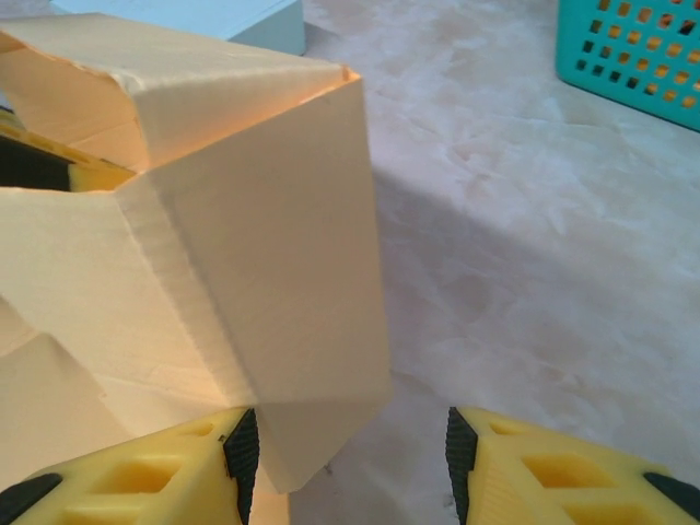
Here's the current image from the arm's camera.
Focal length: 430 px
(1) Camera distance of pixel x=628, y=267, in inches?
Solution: 8.2 in
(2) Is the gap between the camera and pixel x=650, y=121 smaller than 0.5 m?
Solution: yes
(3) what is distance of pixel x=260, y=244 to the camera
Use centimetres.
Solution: 8.1 cm
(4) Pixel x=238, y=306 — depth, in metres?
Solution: 0.081 m
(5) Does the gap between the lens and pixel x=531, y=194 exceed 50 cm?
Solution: no
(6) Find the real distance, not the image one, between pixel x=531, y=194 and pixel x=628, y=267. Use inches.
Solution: 2.4 in
